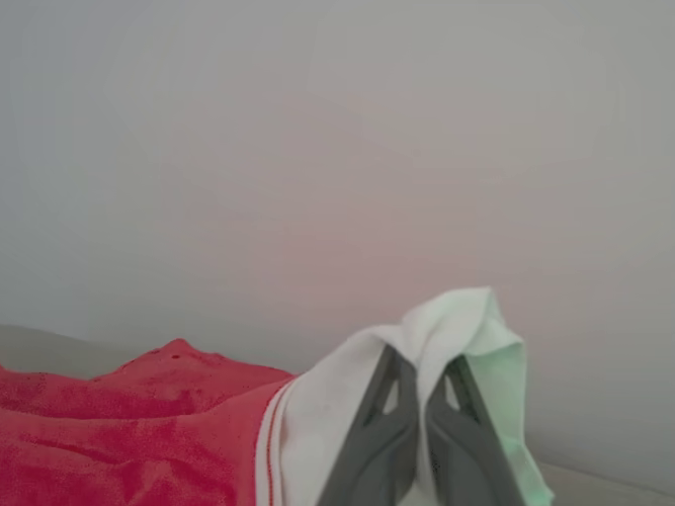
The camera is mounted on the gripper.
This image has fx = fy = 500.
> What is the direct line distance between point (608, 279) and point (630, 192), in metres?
0.072 m
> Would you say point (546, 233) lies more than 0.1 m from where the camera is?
Yes
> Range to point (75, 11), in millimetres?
386 mm
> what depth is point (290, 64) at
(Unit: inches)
13.4 in
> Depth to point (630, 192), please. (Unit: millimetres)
303 mm
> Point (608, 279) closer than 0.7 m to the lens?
Yes
